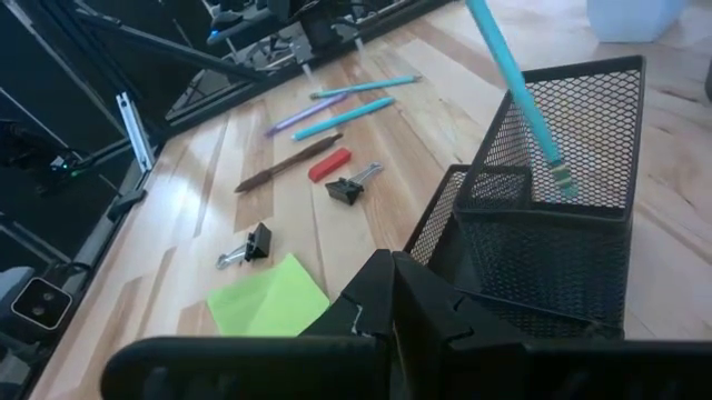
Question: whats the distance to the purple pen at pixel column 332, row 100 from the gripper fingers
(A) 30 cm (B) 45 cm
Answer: B

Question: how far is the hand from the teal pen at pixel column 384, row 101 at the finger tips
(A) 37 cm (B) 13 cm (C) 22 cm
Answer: A

